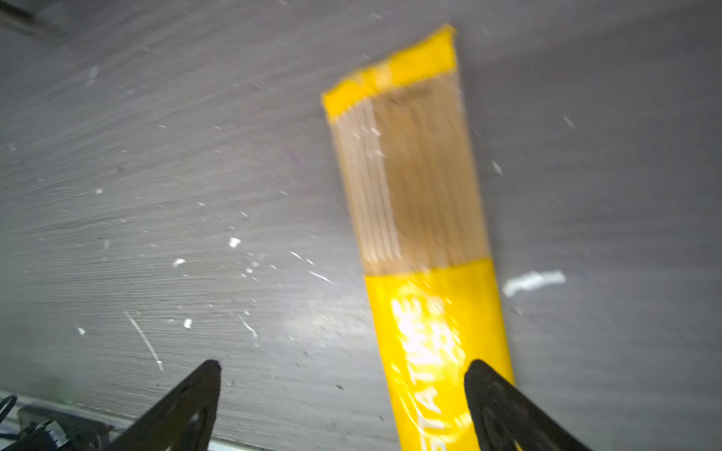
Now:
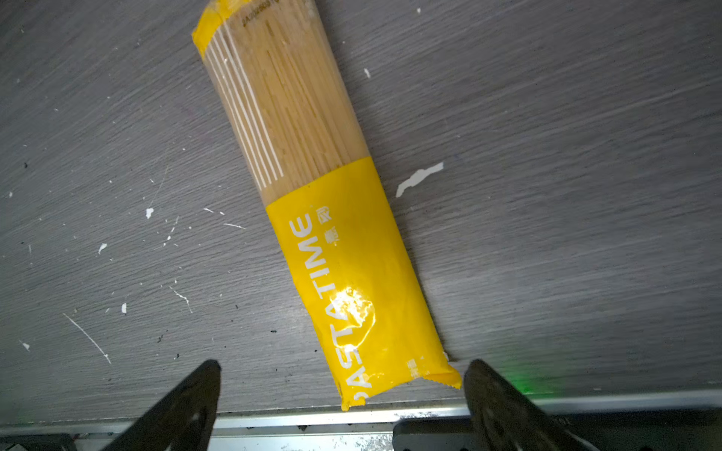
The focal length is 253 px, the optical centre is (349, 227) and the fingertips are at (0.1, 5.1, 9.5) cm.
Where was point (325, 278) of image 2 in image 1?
[422, 366]
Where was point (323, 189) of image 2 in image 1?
[440, 281]
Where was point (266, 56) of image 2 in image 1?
[405, 141]
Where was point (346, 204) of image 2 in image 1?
[462, 302]
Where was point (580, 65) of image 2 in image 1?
out of view
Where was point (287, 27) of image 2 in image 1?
[435, 120]
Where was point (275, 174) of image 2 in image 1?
[389, 252]
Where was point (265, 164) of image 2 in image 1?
[380, 239]
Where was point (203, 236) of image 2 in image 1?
[285, 278]
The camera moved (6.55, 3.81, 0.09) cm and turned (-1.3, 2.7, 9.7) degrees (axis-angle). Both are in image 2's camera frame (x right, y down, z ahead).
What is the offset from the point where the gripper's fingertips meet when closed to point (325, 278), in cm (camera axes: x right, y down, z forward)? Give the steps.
Same point in image 1: (422, 366)
Lens distortion: small
With the camera's turn undone = (422, 366) rotated by (1.3, -2.7, -9.7) degrees = (430, 344)
Disparity in x = 430 − 325 = 105 px
Pixels from centre = 430 − 349 = 81 px
Depth = (focal length × move right − pixels from centre × move ahead) ÷ disparity = (253 × 6.55 − 81 × 0.09) ÷ 105 = (1657.15 − 7.29) ÷ 105 = 1649.86 ÷ 105 = 15.7 cm
Right of the camera ≈ -1.5 cm
Down from the camera ≈ 3.0 cm
From the fingertips = (right, down, depth) − fingertips = (-1.5, 3.0, 15.7) − (0.1, 5.1, 9.5) = (-1.6, -2.1, 6.2) cm
Would the fingertips close on that exact spot? no
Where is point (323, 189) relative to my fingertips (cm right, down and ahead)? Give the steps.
Same point in image 1: (440, 281)
Lens distortion: small
With the camera's turn undone = (440, 281) rotated by (1.3, -2.7, -9.7) degrees = (434, 259)
Disparity in x = 434 − 323 = 111 px
Pixels from centre = 434 − 349 = 85 px
Depth = (focal length × move right − pixels from centre × move ahead) ÷ disparity = (253 × 6.55 − 85 × 0.09) ÷ 111 = (1657.15 − 7.65) ÷ 111 = 1649.5 ÷ 111 = 14.9 cm
Right of the camera = (x − centre x) × depth ÷ focal length = (323 − 349) × 14.9 ÷ 253 = -1.5 cm
Down from the camera = (y − centre y) × depth ÷ focal length = (189 − 227) × 14.9 ÷ 253 = -2.2 cm
From the fingertips = (right, down, depth) − fingertips = (-1.5, -2.2, 14.9) − (0.1, 5.1, 9.5) = (-1.6, -7.3, 5.4) cm
Would the fingertips close on that exact spot? no
